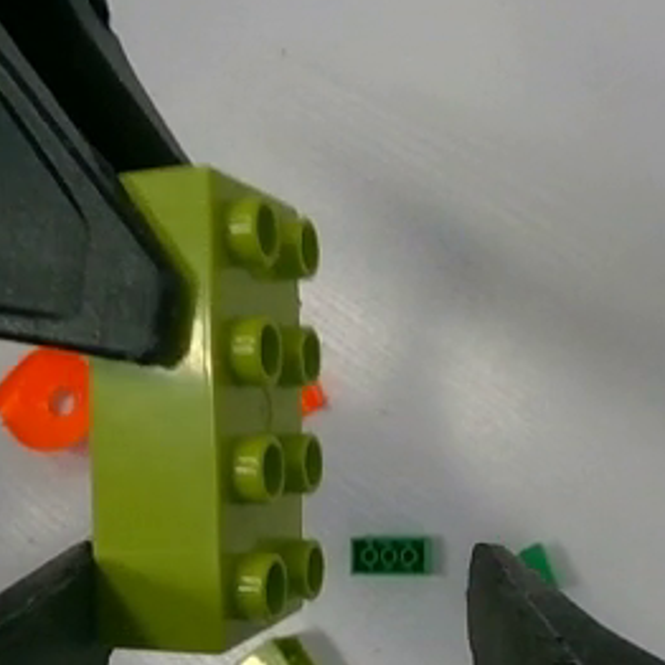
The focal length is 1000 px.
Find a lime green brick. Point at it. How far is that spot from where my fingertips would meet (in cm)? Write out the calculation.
Where the fingertips would meet: at (287, 566), depth: about 14.9 cm
Lime green brick: at (209, 465), depth: about 12.9 cm
Forward = object depth - fingertip depth = 12.9 - 14.9 = -2.0 cm
Right of the fingertips: about -0.9 cm
Down from the fingertips: about -1.5 cm
Straight-line distance = sqrt(forward^2 + right^2 + down^2) = sqrt((-2.0)^2 + (-0.9)^2 + (-1.5)^2) = 2.7 cm
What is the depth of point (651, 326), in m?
0.394
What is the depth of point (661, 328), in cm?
39.3
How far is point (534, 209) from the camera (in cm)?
41.2
